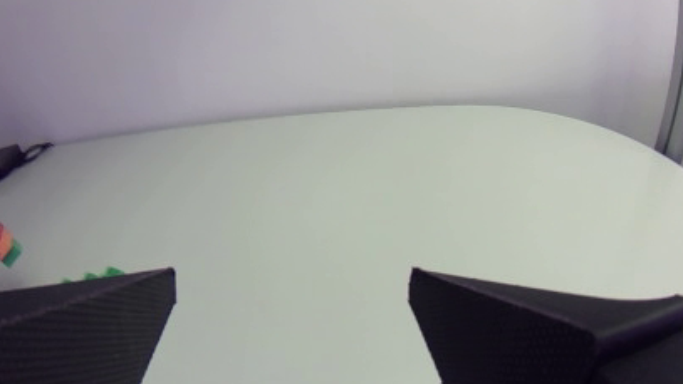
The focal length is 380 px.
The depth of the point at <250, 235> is 19.5 inches.
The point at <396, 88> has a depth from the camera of 30.1 inches.
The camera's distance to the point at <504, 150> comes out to 23.3 inches.
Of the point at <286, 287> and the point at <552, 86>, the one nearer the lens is the point at <286, 287>.
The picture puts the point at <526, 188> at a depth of 19.9 inches.
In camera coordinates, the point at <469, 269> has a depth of 16.0 inches.
